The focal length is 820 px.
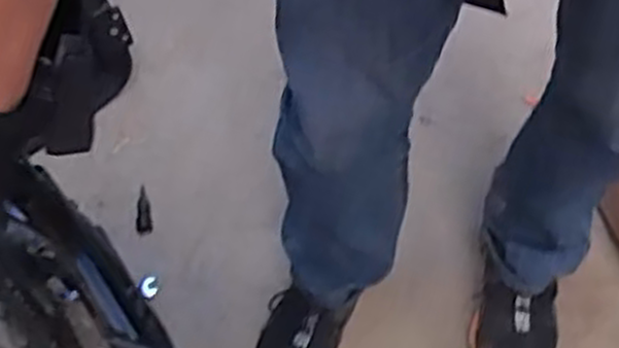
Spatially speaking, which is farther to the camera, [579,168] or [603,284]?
[603,284]

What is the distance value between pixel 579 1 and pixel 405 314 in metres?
0.520

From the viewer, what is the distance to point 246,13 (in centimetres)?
132.6

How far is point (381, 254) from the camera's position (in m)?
0.902

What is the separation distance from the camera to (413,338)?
1.052m

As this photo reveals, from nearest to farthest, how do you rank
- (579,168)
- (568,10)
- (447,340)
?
(568,10) → (579,168) → (447,340)

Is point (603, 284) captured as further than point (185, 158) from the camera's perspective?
No

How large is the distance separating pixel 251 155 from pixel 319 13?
0.633 m

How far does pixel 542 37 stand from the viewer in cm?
121.6

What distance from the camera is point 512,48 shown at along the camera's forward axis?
121.1 cm

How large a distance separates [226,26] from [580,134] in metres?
0.717

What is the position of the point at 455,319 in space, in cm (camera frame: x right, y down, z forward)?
(18.7, 18.7, 105.1)

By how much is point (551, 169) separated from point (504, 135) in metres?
0.386

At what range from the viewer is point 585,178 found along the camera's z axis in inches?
31.47

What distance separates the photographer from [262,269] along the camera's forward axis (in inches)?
44.25

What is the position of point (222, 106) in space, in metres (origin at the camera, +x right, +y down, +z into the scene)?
(-0.132, -0.104, 1.268)

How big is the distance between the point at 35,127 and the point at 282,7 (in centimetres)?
22.2

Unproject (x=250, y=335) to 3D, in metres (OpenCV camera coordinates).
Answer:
(-0.075, 0.207, 1.070)

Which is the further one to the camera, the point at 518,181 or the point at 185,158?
the point at 185,158

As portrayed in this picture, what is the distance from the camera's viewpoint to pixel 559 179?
32.91 inches

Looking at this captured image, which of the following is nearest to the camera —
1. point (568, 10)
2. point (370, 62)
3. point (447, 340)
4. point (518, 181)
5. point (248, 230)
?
point (370, 62)

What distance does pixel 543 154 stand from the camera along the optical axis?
2.753 ft

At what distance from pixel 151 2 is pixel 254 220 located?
0.403m
